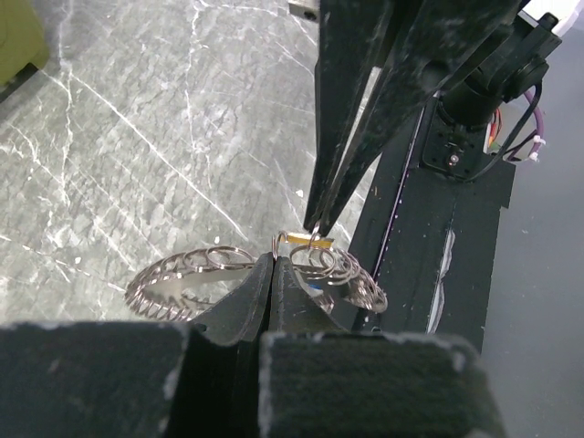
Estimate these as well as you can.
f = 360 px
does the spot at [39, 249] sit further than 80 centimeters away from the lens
No

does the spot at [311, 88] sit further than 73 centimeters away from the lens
No

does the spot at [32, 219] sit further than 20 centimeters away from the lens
Yes

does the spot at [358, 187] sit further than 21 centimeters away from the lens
Yes

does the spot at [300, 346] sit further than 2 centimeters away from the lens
Yes

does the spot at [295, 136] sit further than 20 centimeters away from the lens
Yes

